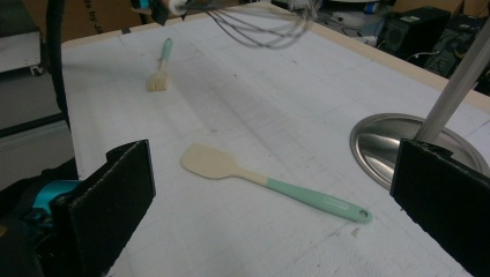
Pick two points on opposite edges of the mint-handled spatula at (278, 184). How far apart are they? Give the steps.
Physical span ≈ 20.7 cm
Endpoints: (184, 155), (369, 212)
Span in pixels = √((369 - 184)² + (212 - 155)²) = 194 px
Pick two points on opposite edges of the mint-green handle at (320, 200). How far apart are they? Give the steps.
Physical span ≈ 10.3 cm
Endpoints: (267, 183), (371, 218)
Span in pixels = √((371 - 267)² + (218 - 183)²) = 110 px
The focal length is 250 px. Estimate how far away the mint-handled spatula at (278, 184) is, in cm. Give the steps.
Depth = focal length × physical span / span in pixels = 250 × 20.7 / 194 = 26.7 cm
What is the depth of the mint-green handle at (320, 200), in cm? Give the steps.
Depth = focal length × physical span / span in pixels = 250 × 10.3 / 110 = 23.4 cm
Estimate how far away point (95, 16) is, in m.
1.656
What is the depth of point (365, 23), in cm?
231.6
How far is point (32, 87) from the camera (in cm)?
158.0
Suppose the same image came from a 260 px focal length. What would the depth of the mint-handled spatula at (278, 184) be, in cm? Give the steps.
Depth = focal length × physical span / span in pixels = 260 × 20.7 / 194 = 27.7 cm
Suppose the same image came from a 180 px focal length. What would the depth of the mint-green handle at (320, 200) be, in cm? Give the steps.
Depth = focal length × physical span / span in pixels = 180 × 10.3 / 110 = 16.9 cm
